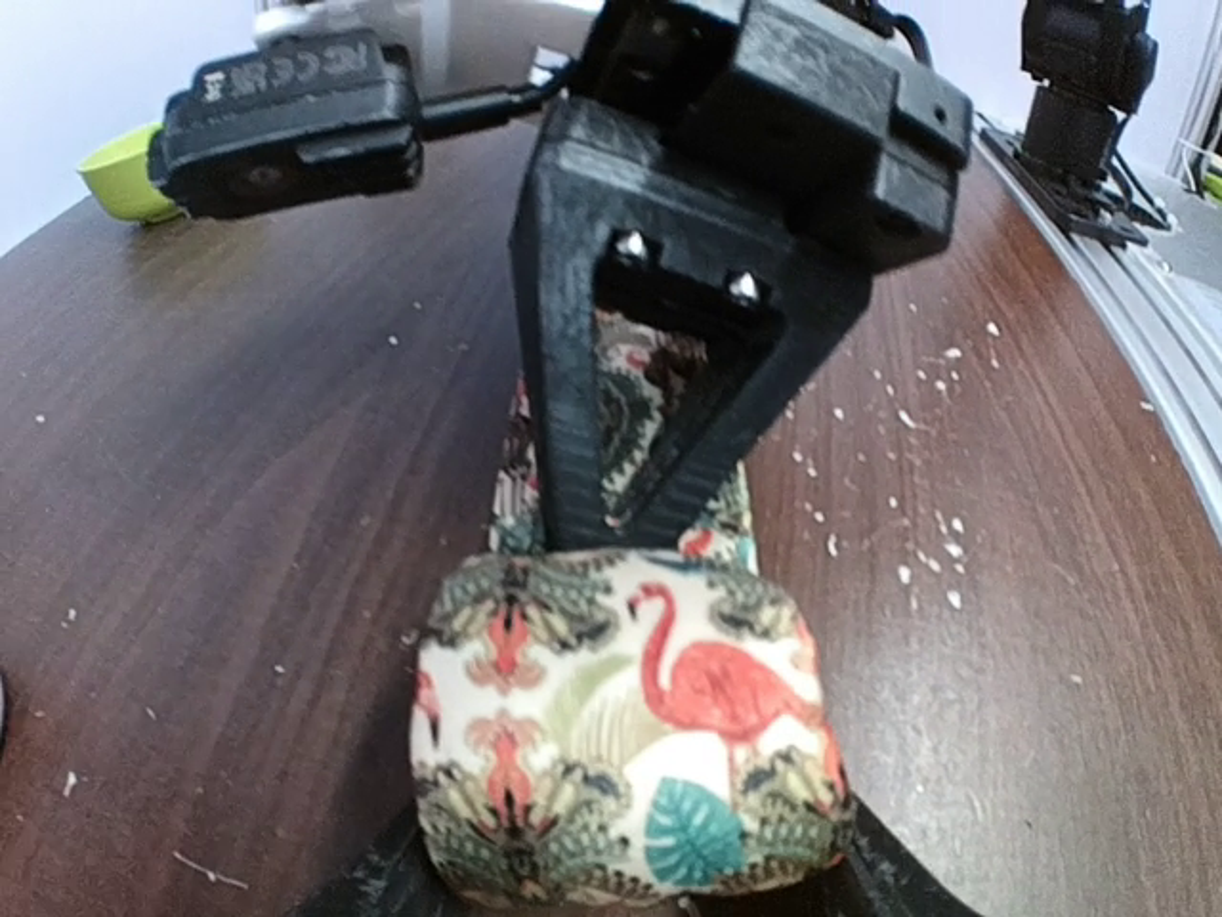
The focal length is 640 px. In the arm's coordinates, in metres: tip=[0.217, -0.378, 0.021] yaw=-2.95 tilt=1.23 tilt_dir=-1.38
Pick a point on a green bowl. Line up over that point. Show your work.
Green bowl: at (117, 170)
Spot straight below the gripper: (634, 811)
Gap right in the picture ≈ -0.286 m
Gap up in the picture ≈ 0.266 m
Picture right, in the arm's axes = (cos(yaw), sin(yaw)) = (cos(-2.95), sin(-2.95)) = (-0.982, -0.190)
Picture up, in the arm's axes = (-sin(yaw), cos(yaw)) = (0.190, -0.982)
Move = gap right × picture right + gap up × picture up = -0.286 × (-0.982, -0.190) + 0.266 × (0.190, -0.982) = (0.331, -0.207) m
Goal = tip + move = (0.217, -0.378) + (0.331, -0.207) = (0.548, -0.585) m
Distance to move = √(0.331² + (-0.207)²) = 0.390 m
Lined up to begin with (within 0.02 m)? 0.390 ≥ 0.02, so no
